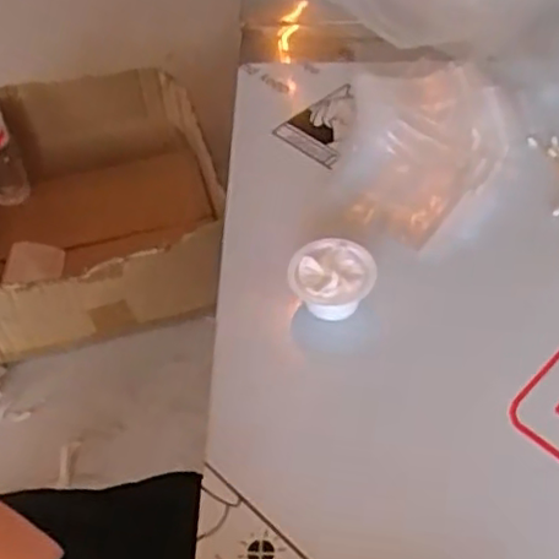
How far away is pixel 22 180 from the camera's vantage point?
3.890 feet

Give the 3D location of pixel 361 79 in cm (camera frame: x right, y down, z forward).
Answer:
(6.7, -16.4, 60.9)

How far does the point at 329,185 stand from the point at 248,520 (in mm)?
259

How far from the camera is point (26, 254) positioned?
112.6 cm

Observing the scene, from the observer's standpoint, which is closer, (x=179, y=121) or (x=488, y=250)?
(x=488, y=250)

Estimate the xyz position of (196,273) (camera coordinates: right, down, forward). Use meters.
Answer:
(-0.109, -0.008, 1.013)

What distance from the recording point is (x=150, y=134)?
130.1 cm

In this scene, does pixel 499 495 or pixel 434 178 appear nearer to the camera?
pixel 499 495

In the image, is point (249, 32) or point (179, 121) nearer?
point (249, 32)

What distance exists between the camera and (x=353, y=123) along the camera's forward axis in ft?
1.917

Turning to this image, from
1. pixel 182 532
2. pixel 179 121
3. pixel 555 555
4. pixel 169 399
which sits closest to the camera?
pixel 555 555

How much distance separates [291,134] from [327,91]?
0.061 meters

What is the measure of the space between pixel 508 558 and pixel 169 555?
20.6cm

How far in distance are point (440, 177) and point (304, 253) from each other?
5.15 inches

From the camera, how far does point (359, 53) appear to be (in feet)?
2.253

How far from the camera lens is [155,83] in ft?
4.026

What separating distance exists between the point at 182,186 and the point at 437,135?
0.827 meters

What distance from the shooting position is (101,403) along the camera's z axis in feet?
3.097

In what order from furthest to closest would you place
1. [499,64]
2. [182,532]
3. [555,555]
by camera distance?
[499,64]
[182,532]
[555,555]

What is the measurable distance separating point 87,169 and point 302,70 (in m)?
0.785

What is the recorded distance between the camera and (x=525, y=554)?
15.02 inches

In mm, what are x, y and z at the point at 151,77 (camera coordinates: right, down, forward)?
(-203, -323, 1219)

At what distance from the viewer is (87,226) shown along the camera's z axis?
4.544ft
